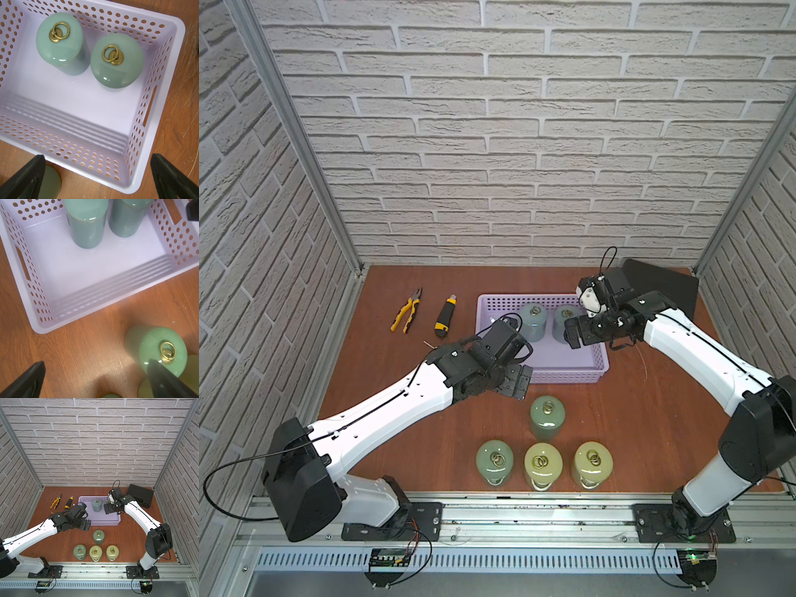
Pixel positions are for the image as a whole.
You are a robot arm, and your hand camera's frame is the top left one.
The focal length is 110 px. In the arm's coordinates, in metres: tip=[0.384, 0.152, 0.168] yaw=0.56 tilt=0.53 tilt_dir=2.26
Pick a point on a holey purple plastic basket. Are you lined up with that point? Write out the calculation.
Holey purple plastic basket: pixel (181, 30)
Spot straight below the gripper: (105, 127)
Error right in the image ≈ 0.111 m
Error up in the image ≈ 0.145 m
Image right, in the arm's axes = (cos(yaw), sin(yaw)) = (cos(0.56), sin(0.56)) = (0.847, 0.531)
Image up, in the arm's axes = (-sin(yaw), cos(yaw)) = (-0.531, 0.847)
Move = error right * image right + error up * image up = 0.111 * (0.847, 0.531) + 0.145 * (-0.531, 0.847) = (0.017, 0.182) m
Goal = tip + move = (0.384, 0.152) + (0.017, 0.182) = (0.401, 0.334) m
Length of the move = sqrt(0.017^2 + 0.182^2) = 0.183 m
Lined up (within 0.02 m)? 0.183 >= 0.02, so no
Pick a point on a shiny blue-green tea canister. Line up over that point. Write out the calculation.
Shiny blue-green tea canister: pixel (59, 39)
Spot straight below the gripper: (105, 127)
Error right in the image ≈ -0.066 m
Error up in the image ≈ 0.136 m
Image right, in the arm's axes = (cos(yaw), sin(yaw)) = (cos(0.56), sin(0.56)) = (0.847, 0.531)
Image up, in the arm's axes = (-sin(yaw), cos(yaw)) = (-0.531, 0.847)
Move = error right * image right + error up * image up = -0.066 * (0.847, 0.531) + 0.136 * (-0.531, 0.847) = (-0.128, 0.080) m
Goal = tip + move = (0.384, 0.152) + (-0.128, 0.080) = (0.256, 0.232) m
Length of the move = sqrt((-0.128)^2 + 0.080^2) = 0.151 m
Lined up already (within 0.02 m)? 0.151 >= 0.02, so no
